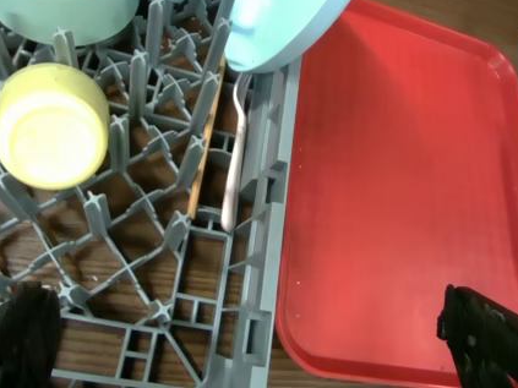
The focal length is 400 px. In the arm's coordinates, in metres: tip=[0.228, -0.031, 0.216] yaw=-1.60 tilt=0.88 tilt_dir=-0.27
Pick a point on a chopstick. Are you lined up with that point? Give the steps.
Chopstick: pixel (201, 156)
Going straight down, the gripper lands at: (169, 322)
Error right in the picture ≈ 0.007 m
Error up in the picture ≈ 0.104 m
Picture right, in the arm's axes = (cos(yaw), sin(yaw)) = (cos(-1.60), sin(-1.60)) = (-0.029, -1.000)
Picture up, in the arm's axes = (-sin(yaw), cos(yaw)) = (1.000, -0.029)
Move = error right × picture right + error up × picture up = 0.007 × (-0.029, -1.000) + 0.104 × (1.000, -0.029) = (0.104, -0.010) m
New position = tip + move = (0.228, -0.031) + (0.104, -0.010) = (0.332, -0.041) m
Distance to move = √(0.104² + (-0.010)²) = 0.104 m
Lined up (within 0.02 m)? 0.104 ≥ 0.02, so no
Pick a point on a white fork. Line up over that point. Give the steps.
White fork: pixel (235, 156)
Going straight down, the gripper lands at: (169, 322)
Error right in the picture ≈ 0.044 m
Error up in the picture ≈ 0.133 m
Picture right, in the arm's axes = (cos(yaw), sin(yaw)) = (cos(-1.60), sin(-1.60)) = (-0.029, -1.000)
Picture up, in the arm's axes = (-sin(yaw), cos(yaw)) = (1.000, -0.029)
Move = error right × picture right + error up × picture up = 0.044 × (-0.029, -1.000) + 0.133 × (1.000, -0.029) = (0.132, -0.048) m
New position = tip + move = (0.228, -0.031) + (0.132, -0.048) = (0.360, -0.079) m
Distance to move = √(0.132² + (-0.048)²) = 0.140 m
Lined up before moving (within 0.02 m)? 0.140 ≥ 0.02, so no
